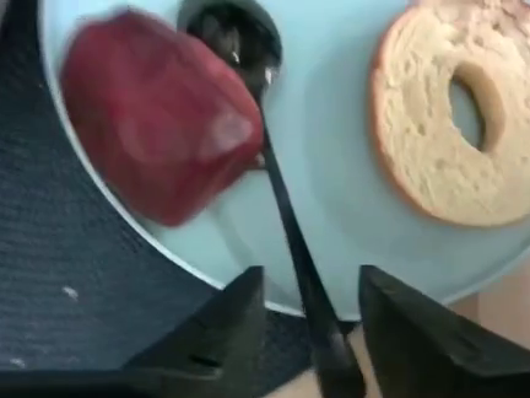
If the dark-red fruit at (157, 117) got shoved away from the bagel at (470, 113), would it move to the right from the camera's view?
no
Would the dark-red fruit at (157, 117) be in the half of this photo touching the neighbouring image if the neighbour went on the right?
no
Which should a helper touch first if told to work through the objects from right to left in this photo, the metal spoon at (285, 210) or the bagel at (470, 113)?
the bagel
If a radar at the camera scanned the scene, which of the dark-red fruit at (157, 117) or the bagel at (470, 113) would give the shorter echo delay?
the dark-red fruit
